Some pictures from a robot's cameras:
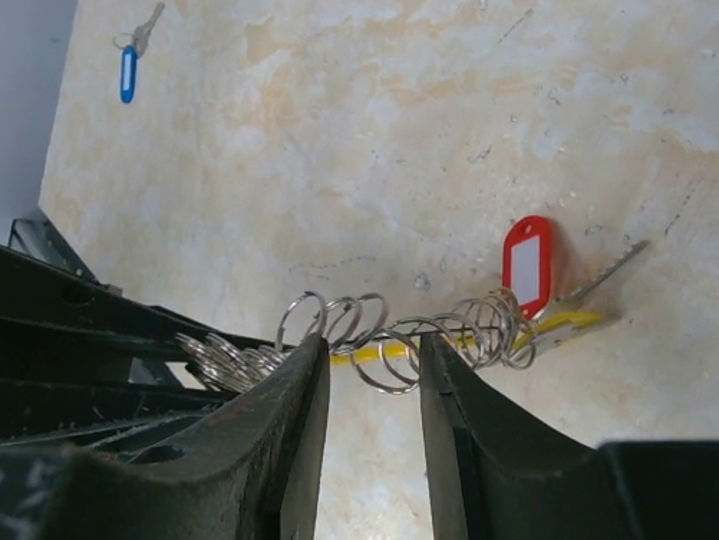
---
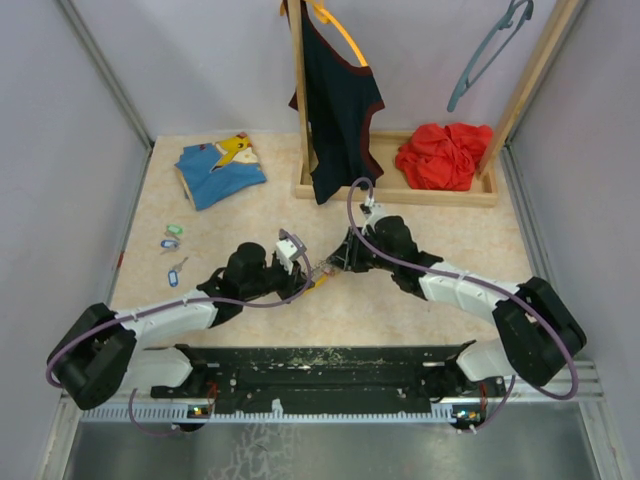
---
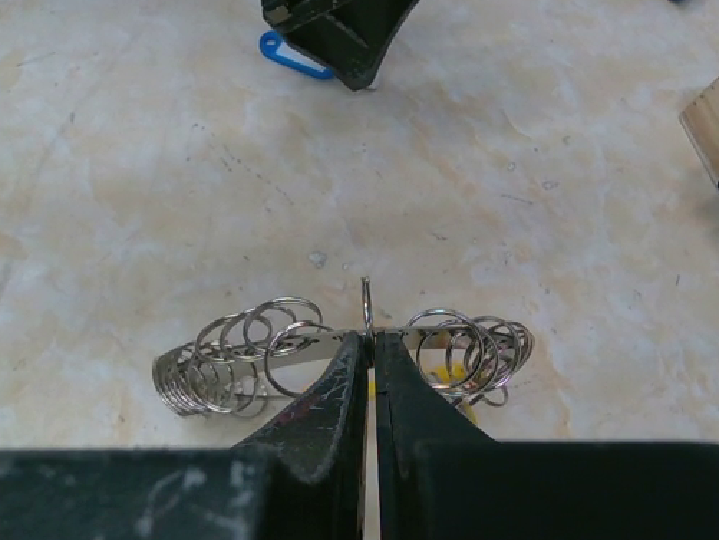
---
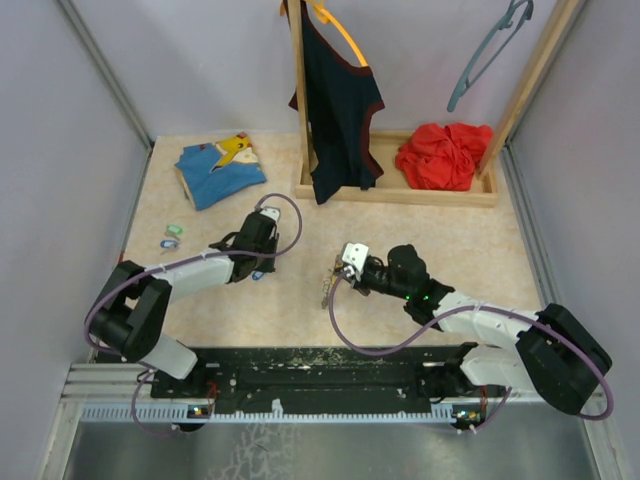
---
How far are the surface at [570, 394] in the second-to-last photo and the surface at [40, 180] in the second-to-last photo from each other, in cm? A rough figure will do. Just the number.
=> 27
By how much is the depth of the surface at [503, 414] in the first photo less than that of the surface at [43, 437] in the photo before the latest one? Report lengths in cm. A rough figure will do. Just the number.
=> 14
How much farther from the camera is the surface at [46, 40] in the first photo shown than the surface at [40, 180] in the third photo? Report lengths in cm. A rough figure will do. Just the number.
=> 35
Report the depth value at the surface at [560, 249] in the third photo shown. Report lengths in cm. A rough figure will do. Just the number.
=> 31
